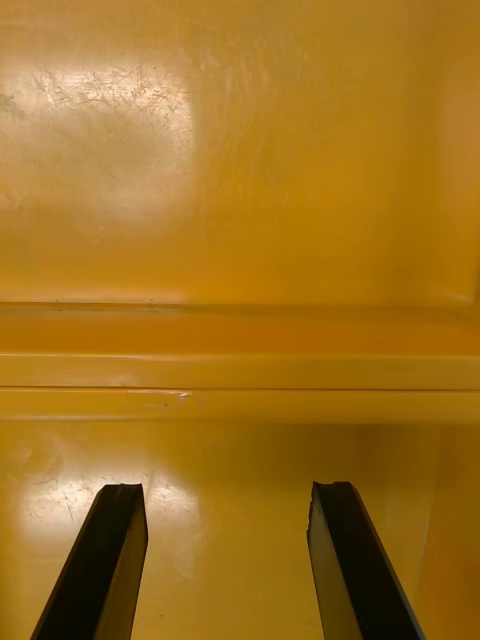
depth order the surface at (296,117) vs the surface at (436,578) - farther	The surface at (436,578)
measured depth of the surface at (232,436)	23.6 cm
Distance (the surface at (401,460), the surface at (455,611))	9.2 cm
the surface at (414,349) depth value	16.3 cm
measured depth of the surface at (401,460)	24.3 cm
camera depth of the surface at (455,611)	23.3 cm
